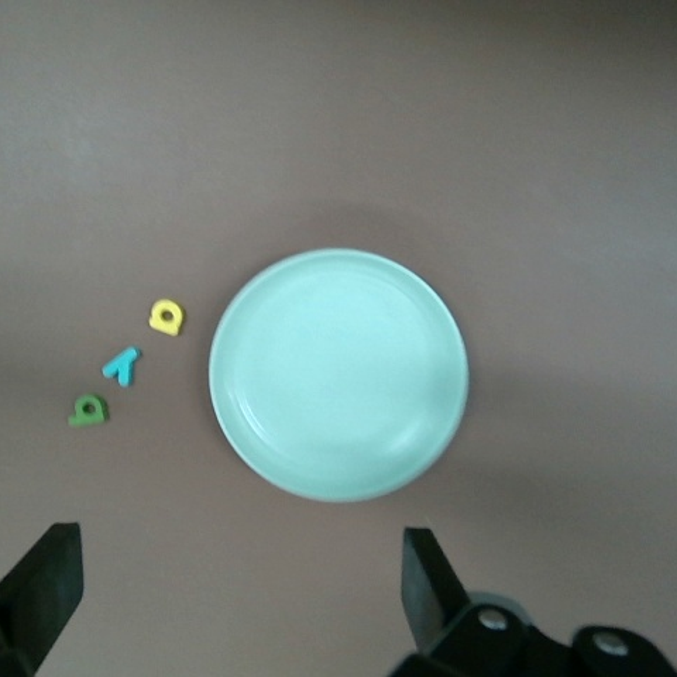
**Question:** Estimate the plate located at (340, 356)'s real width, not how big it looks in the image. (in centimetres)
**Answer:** 19.9 cm

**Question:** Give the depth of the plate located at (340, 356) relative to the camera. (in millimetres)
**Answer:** 440 mm

